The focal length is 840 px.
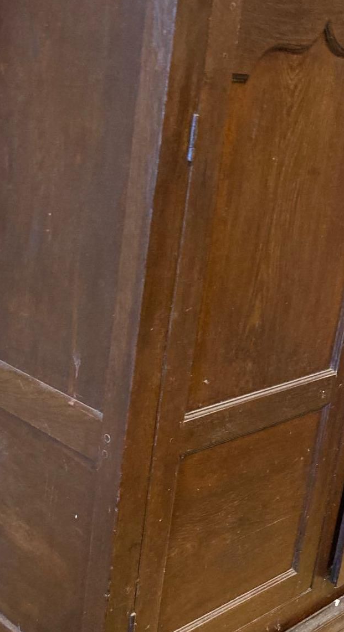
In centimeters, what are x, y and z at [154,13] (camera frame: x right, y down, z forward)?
(-2, -33, 95)

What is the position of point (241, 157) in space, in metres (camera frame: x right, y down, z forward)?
(0.09, -0.20, 1.07)

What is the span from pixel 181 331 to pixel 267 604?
62 cm

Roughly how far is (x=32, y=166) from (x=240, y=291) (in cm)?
33

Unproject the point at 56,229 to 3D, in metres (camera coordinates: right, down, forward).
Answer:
(-0.15, -0.11, 1.13)

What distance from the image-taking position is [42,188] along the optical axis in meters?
1.14

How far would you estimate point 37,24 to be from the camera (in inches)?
44.1

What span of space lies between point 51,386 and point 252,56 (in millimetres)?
506

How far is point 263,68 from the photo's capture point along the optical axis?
1052mm

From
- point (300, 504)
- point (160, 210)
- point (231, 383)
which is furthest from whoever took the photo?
point (300, 504)

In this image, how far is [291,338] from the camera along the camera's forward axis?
1255 millimetres

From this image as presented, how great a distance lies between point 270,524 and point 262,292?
0.42 m

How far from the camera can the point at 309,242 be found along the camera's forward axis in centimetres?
121

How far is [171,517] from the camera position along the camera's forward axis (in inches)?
45.9

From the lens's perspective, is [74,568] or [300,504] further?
[300,504]

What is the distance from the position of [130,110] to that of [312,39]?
26 cm

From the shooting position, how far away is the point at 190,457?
1.16 meters

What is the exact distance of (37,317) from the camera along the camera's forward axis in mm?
1182

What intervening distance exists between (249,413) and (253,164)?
360 millimetres

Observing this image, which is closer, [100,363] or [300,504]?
[100,363]

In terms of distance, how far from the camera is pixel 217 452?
1.20 metres

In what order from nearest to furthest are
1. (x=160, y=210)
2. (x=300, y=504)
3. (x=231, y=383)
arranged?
(x=160, y=210)
(x=231, y=383)
(x=300, y=504)

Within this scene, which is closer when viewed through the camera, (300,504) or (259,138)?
(259,138)
